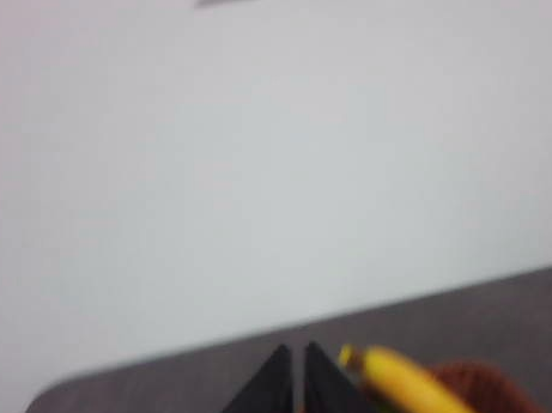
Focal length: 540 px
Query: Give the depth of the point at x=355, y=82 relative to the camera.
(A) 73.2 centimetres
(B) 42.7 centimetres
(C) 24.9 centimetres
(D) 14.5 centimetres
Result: A
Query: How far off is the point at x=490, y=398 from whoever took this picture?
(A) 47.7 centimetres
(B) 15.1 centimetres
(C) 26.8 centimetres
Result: A
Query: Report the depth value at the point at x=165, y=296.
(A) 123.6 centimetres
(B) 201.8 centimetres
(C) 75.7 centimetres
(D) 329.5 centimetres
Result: C
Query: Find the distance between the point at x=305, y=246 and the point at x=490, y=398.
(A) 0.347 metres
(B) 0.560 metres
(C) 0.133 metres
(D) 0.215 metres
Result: A
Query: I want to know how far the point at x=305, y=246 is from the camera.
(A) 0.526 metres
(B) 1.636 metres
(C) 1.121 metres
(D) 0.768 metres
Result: D
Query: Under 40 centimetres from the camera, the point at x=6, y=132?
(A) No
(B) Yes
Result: A
